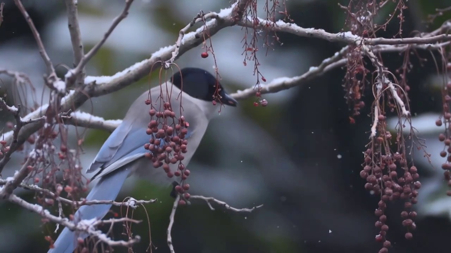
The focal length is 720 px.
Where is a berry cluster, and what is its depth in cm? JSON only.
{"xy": [168, 143], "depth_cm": 49.3}
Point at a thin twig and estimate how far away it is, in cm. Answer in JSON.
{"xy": [222, 203], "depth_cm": 60.1}
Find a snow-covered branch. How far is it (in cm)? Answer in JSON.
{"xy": [79, 224], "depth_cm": 43.4}
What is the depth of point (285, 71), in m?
0.819
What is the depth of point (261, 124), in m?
0.819
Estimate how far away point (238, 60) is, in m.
0.802
